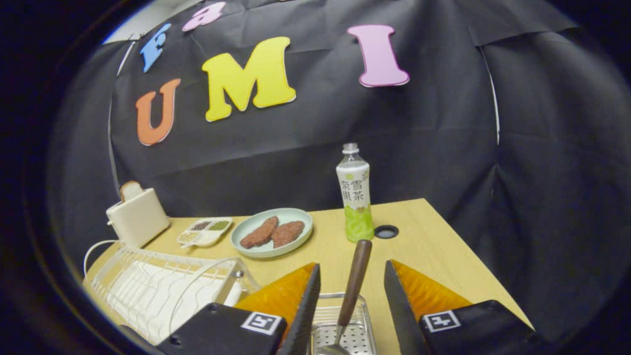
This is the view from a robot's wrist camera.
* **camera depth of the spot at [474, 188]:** 59.2 centimeters
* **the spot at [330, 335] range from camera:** 17.0 centimeters
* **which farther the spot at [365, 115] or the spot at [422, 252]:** the spot at [365, 115]
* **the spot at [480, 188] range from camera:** 58.7 centimeters
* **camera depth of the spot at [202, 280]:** 29.3 centimeters
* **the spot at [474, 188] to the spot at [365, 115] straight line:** 51.2 centimeters
